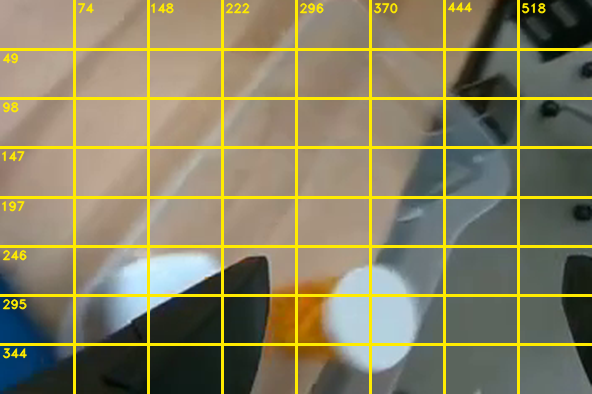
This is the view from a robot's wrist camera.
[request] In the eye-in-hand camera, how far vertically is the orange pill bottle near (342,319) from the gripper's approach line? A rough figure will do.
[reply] Aligning the fingers with the orange pill bottle near (342,319), as seen in the wrist camera, takes a vertical move of 73 mm down.
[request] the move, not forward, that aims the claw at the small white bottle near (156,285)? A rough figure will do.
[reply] To aim the arm at the small white bottle near (156,285), jog it 85 mm left and 43 mm down.
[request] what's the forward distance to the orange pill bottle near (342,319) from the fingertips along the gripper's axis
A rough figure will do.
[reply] The remaining forward travel before the fingers are even with the orange pill bottle near (342,319) is 92 mm.
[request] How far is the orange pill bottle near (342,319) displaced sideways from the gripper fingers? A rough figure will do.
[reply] The lateral shift required before the jaws line up with the orange pill bottle near (342,319) is 22 mm left.
